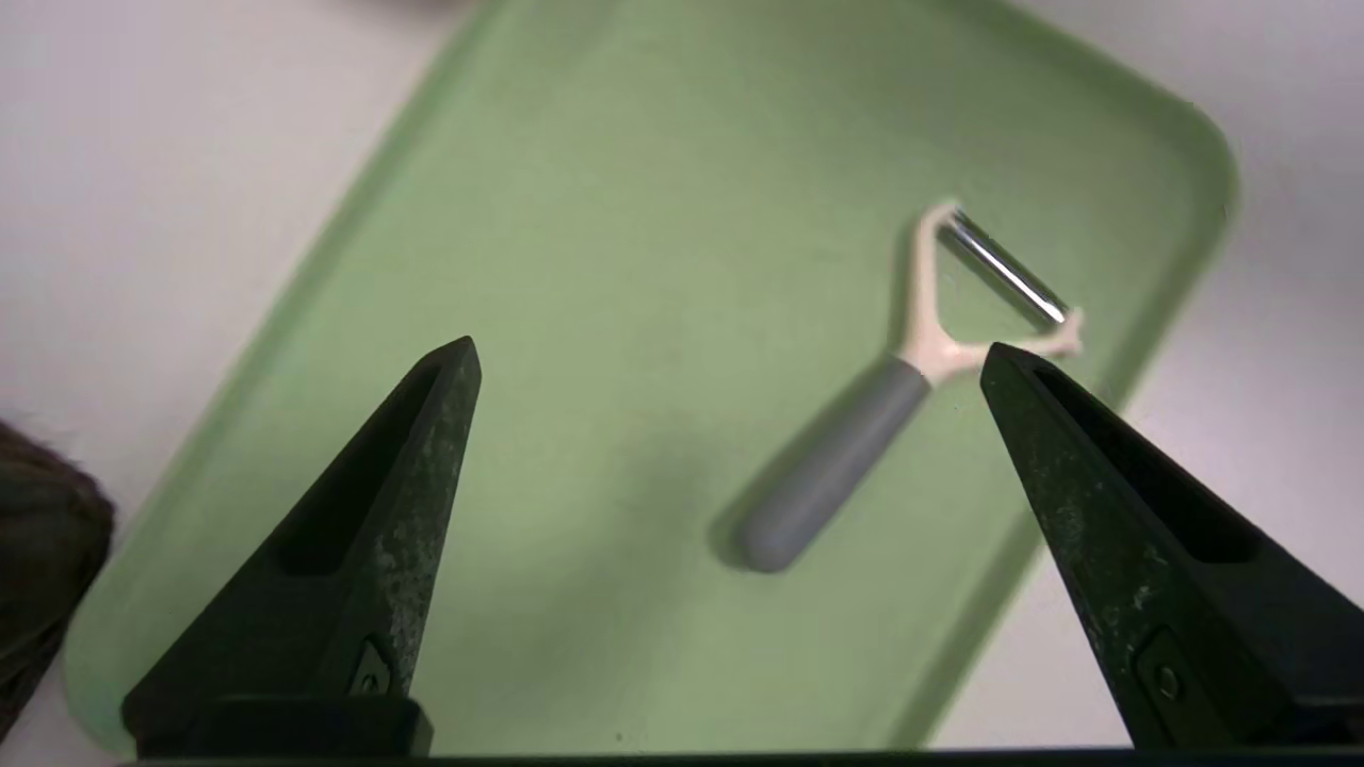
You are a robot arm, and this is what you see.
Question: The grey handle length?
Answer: close to 84 millimetres

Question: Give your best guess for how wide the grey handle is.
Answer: I'd put it at 19 millimetres.

